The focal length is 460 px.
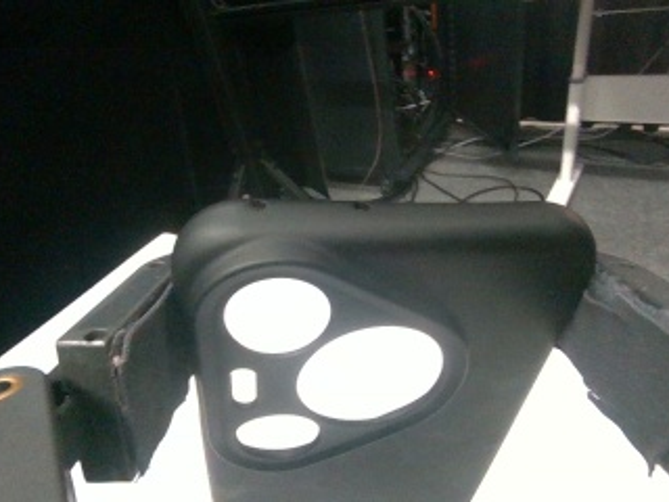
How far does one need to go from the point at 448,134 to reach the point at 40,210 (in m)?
1.71

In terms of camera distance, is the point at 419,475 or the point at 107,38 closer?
the point at 419,475

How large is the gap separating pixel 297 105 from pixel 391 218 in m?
1.50

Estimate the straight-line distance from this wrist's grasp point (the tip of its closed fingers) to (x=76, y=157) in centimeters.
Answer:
124.9

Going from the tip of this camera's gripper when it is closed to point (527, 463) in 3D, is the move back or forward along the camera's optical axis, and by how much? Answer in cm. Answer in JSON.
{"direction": "forward", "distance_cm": 19.7}

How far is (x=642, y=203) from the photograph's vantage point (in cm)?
152.2

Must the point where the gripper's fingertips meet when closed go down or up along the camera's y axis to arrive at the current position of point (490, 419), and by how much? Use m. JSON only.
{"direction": "down", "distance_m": 0.030}

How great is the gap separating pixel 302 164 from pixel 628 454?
144.4cm

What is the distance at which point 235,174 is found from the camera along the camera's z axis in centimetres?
168.0

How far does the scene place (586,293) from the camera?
84mm

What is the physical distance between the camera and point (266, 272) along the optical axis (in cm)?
7.2

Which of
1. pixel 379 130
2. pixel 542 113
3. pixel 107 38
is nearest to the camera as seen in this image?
pixel 107 38

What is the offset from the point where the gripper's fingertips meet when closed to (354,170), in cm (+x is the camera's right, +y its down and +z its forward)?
(6.5, -30.7, 158.7)

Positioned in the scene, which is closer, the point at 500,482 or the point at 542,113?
the point at 500,482

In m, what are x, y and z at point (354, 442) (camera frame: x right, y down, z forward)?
(0.004, 0.039, 0.094)

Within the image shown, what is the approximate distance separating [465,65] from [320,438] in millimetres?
1972

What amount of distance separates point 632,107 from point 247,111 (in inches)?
49.15

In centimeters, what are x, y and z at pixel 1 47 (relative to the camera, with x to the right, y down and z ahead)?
(-69.9, -42.8, 94.7)

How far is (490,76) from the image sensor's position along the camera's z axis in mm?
1660

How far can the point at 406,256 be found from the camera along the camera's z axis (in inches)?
2.99

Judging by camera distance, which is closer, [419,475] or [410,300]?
[410,300]

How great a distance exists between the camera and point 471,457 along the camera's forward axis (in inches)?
4.13

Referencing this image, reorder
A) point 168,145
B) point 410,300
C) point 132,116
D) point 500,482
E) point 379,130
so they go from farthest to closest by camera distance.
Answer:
point 379,130 > point 168,145 > point 132,116 > point 500,482 > point 410,300

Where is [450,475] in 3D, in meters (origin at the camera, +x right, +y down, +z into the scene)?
(0.028, 0.055, 0.110)

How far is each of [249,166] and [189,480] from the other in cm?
138.5

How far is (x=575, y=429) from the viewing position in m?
0.32

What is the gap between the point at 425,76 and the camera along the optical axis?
6.230 feet
